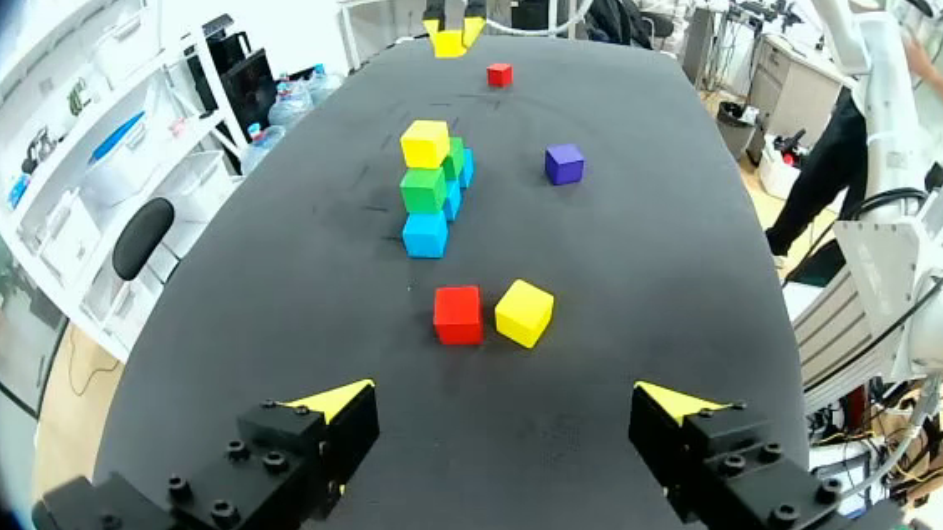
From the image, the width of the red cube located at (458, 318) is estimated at 1.2 in.
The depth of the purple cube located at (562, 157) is 13.5 in.
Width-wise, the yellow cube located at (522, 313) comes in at 1.5 in.
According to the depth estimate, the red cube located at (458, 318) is 9.3 in from the camera.
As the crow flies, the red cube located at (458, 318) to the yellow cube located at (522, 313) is 1.7 in.
